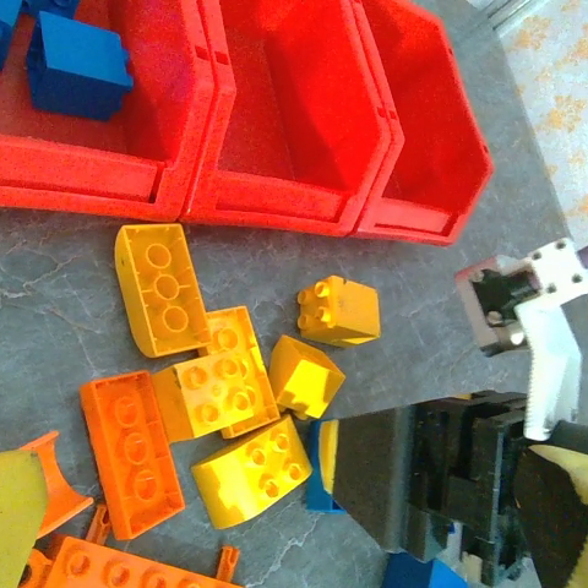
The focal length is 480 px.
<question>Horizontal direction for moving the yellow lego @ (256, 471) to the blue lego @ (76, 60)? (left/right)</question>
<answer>left</answer>
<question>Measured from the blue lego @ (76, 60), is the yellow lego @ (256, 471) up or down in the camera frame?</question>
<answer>down</answer>
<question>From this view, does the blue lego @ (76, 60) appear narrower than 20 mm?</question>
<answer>no</answer>
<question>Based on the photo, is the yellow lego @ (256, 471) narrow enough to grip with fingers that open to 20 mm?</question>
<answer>no</answer>
